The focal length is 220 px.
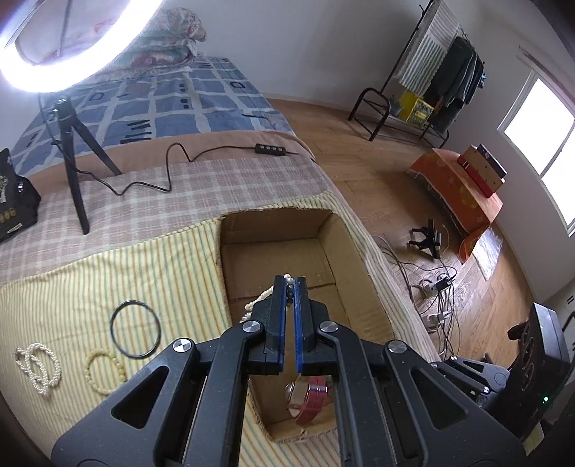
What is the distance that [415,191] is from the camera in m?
1.34

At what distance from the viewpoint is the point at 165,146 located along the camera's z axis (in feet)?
1.26

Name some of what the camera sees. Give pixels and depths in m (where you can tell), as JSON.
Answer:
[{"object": "open cardboard box", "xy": [363, 273], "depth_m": 0.271}, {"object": "black ring bangle", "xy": [135, 335]}, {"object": "white pearl strand", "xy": [36, 366]}, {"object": "red watch", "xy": [309, 399], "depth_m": 0.159}, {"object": "cream pearl necklace", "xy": [266, 292]}, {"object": "black bag", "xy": [14, 201]}]

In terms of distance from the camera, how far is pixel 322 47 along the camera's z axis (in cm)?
125.8

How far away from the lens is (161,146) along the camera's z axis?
0.38m

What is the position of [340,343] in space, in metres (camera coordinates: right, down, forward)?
(0.018, 0.041, 0.068)

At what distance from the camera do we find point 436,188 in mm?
1275

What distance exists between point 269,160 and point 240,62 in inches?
49.36

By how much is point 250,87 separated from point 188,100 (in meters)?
0.32

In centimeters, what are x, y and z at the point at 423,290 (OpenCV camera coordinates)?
(59.5, 27.9, 81.7)

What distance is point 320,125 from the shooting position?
1.47 m

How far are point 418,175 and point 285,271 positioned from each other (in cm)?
150.1

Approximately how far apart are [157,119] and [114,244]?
0.40 metres

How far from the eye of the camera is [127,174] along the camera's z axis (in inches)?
12.42

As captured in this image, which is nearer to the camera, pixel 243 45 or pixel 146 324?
pixel 146 324

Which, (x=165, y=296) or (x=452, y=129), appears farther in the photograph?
(x=452, y=129)

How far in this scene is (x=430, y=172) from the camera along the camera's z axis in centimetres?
128.5

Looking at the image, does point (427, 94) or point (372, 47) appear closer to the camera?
point (372, 47)
